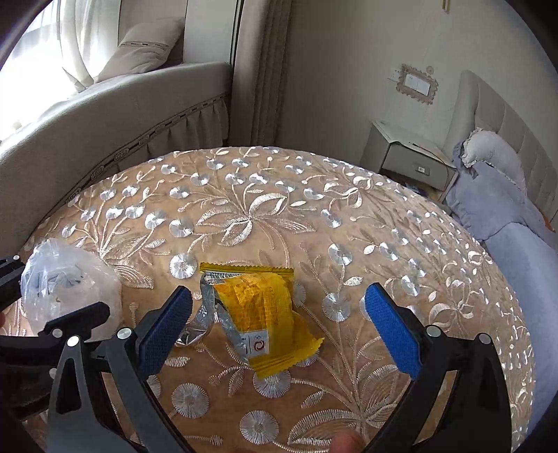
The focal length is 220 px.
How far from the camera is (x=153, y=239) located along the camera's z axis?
171 mm

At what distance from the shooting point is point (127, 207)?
19.3 centimetres

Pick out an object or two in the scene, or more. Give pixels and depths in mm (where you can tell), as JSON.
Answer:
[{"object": "pleated skirt", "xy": [115, 115], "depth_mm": 268}, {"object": "padded headboard", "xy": [493, 113]}, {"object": "pale bedside cabinet", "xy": [408, 157], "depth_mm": 865}]

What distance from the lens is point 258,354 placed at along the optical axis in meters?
0.09

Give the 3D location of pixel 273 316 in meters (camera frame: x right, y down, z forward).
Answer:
(-0.003, 0.046, 0.106)

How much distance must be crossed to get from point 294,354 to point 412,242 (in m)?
0.19

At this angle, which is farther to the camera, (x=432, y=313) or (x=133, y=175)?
(x=133, y=175)

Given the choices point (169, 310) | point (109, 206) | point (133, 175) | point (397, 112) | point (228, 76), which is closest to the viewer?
point (169, 310)

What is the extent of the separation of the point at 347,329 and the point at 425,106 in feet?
4.66

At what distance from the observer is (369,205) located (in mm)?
252

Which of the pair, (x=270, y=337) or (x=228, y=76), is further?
(x=228, y=76)

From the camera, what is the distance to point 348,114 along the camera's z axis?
1093 mm

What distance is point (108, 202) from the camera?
7.62 inches

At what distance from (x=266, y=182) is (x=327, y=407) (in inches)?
9.20

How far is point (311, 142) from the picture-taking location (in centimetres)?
125.3

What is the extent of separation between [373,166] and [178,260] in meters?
1.12

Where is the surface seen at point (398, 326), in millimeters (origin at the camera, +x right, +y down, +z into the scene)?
(50, 41, 73)

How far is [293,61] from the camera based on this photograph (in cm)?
91.4
